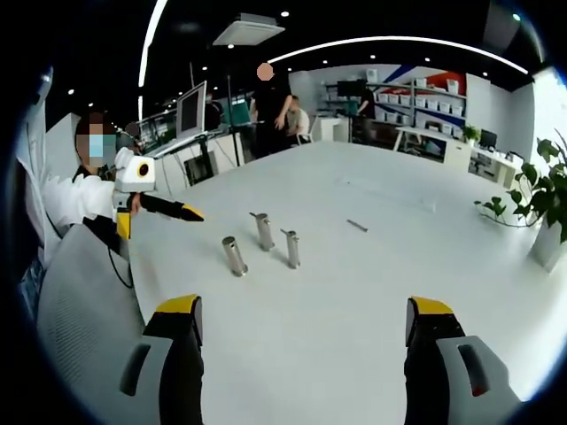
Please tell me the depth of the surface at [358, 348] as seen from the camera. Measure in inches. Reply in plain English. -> The camera sees the surface at [358, 348] at a depth of 6.4 inches.
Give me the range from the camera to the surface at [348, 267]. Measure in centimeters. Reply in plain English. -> The distance from the camera to the surface at [348, 267] is 26.8 centimeters.
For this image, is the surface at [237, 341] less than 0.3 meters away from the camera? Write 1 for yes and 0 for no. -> 1
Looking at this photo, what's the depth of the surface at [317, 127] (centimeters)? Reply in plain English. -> The surface at [317, 127] lies at roughly 325.7 centimeters from the camera.
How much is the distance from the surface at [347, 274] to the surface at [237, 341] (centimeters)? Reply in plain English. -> The direct distance between the surface at [347, 274] and the surface at [237, 341] works out to 17.6 centimeters.
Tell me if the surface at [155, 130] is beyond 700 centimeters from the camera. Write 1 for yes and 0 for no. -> 0
